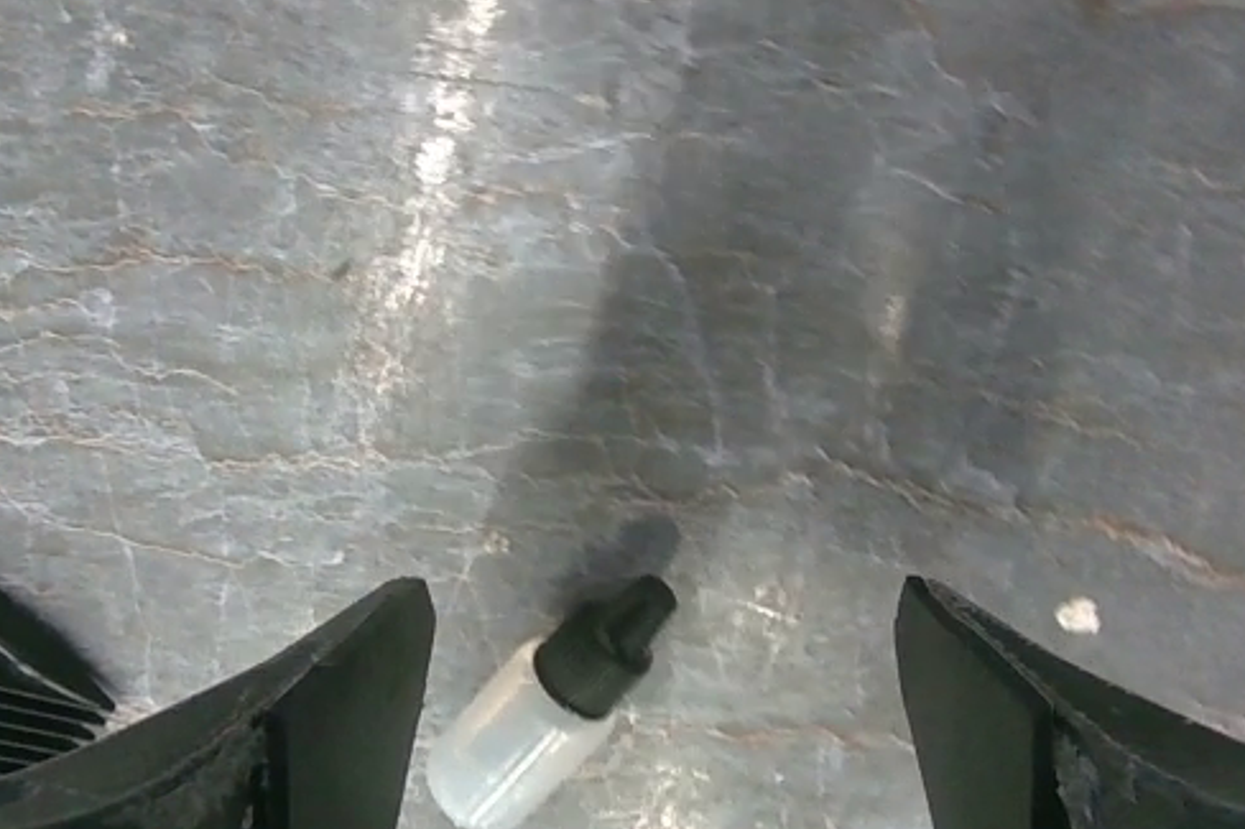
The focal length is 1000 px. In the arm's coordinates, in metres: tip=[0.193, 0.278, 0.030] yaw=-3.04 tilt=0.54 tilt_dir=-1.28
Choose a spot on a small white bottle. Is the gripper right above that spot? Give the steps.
Small white bottle: at (542, 715)
Spot straight below the gripper: (677, 549)
Offset right in the image ≈ -0.022 m
Offset up in the image ≈ -0.026 m
Image right, in the arm's axes = (cos(yaw), sin(yaw)) = (cos(-3.04), sin(-3.04)) = (-0.995, -0.101)
Image up, in the arm's axes = (-sin(yaw), cos(yaw)) = (0.101, -0.995)
Move = offset right × image right + offset up × image up = -0.022 × (-0.995, -0.101) + (-0.026) × (0.101, -0.995) = (0.019, 0.028) m
New position = tip + move = (0.193, 0.278) + (0.019, 0.028) = (0.212, 0.306) m
Distance to move = √(0.019² + 0.028²) = 0.034 m
Lined up (within 0.02 m)? 0.034 ≥ 0.02, so no
